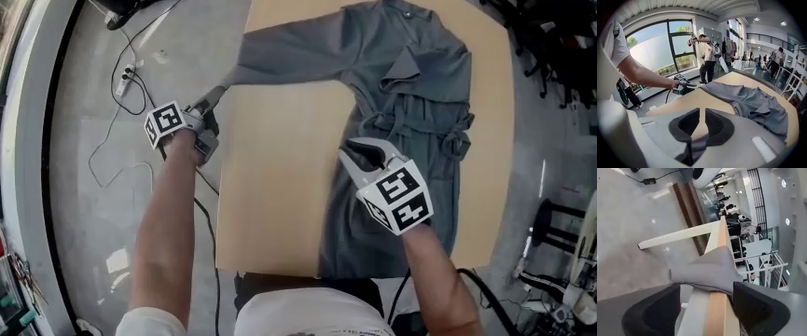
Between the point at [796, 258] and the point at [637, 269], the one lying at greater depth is the point at [796, 258].
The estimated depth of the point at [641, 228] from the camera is 0.9 meters.
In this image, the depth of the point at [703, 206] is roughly 2.2 meters.
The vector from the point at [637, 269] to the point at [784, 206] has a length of 8.7 meters.
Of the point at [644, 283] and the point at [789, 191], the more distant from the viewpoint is the point at [789, 191].
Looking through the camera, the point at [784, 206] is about 5.3 meters away.
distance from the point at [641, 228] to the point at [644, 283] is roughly 0.6 meters
